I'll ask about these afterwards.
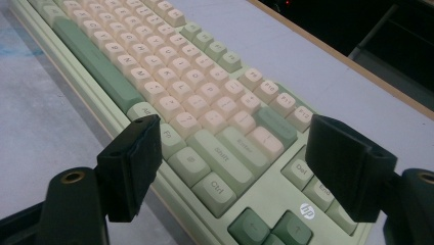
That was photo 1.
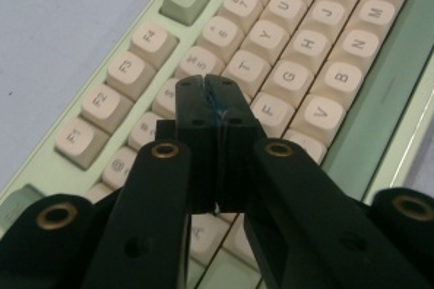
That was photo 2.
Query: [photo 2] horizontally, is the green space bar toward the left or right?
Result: right
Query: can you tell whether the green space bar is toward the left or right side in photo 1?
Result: left
